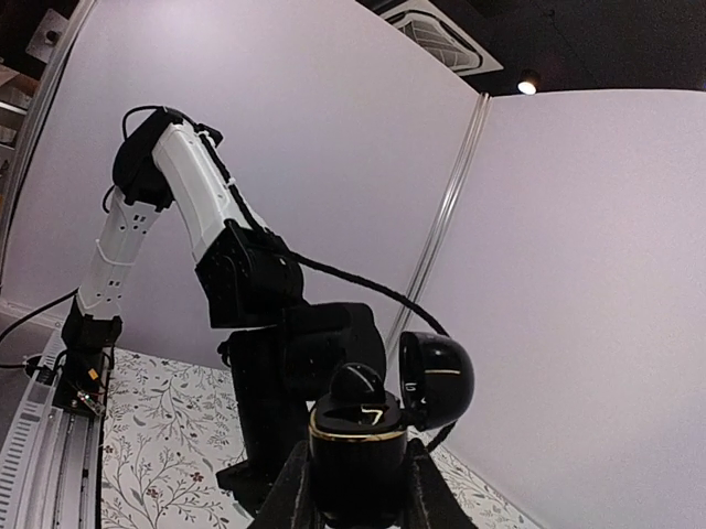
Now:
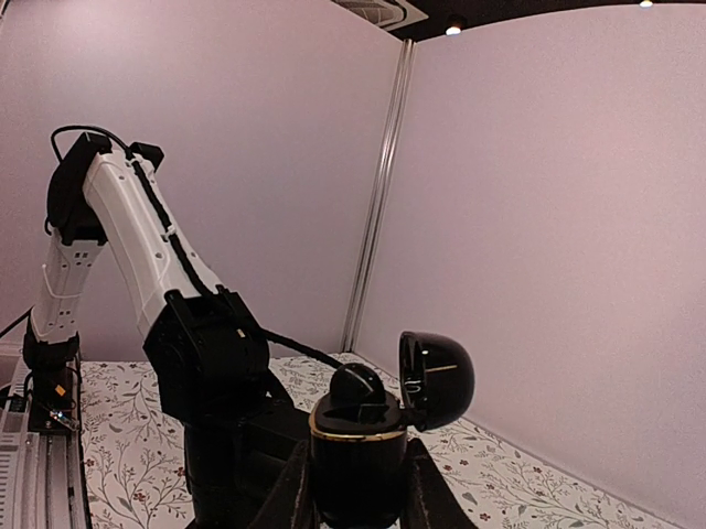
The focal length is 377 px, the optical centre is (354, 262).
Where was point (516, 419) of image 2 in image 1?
[527, 484]
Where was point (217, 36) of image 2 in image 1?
[304, 60]
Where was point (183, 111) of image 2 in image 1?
[260, 128]
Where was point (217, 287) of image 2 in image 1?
moved
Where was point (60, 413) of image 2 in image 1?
[87, 395]
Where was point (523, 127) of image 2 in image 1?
[585, 200]
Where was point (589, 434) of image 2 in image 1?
[594, 511]
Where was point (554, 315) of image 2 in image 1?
[583, 390]
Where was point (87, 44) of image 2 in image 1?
[177, 43]
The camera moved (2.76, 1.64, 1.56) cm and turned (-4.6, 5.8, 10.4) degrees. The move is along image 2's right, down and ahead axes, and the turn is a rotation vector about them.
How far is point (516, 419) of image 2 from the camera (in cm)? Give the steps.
Match in image 1: (527, 484)
Lens distortion: too large to triangulate
Depth by eye ≈ 67.0 cm
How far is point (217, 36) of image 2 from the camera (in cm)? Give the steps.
Match in image 1: (304, 60)
Lens distortion: too large to triangulate
Depth by eye ≈ 68.3 cm
